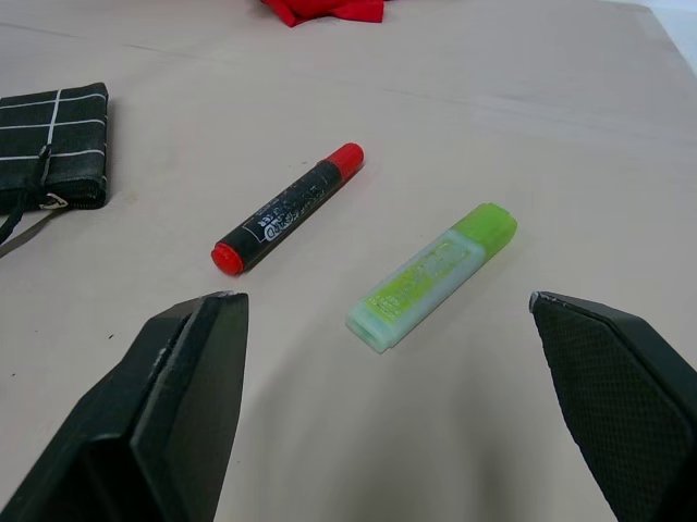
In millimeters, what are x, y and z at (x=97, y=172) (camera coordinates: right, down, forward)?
(-139, -50, 243)

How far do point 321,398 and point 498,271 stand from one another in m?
0.117

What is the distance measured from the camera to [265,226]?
8.55 inches

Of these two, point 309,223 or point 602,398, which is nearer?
point 602,398

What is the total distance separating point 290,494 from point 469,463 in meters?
0.065

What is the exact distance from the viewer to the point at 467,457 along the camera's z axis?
154mm

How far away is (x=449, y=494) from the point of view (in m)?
0.147

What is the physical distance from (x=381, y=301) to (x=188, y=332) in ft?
0.422

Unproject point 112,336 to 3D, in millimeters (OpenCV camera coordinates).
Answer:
(-102, 34, 190)

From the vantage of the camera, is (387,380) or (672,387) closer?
(672,387)

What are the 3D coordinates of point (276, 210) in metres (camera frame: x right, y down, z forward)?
(-0.034, -0.026, 0.225)

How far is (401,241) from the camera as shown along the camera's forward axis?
0.241 metres

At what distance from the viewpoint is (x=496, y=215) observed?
0.747 ft

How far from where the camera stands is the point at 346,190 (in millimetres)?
269

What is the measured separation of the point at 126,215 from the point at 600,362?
0.246 metres

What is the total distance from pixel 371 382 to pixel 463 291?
0.070 meters

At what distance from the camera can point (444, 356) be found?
18.8 centimetres

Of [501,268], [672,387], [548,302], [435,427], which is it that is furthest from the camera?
[501,268]

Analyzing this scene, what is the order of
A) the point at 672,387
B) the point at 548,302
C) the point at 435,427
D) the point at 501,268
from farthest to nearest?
the point at 501,268 → the point at 435,427 → the point at 548,302 → the point at 672,387

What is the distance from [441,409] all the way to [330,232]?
0.378ft

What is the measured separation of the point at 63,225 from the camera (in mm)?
241

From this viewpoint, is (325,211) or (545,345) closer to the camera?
(545,345)

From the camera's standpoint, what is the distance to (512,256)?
23.5 centimetres
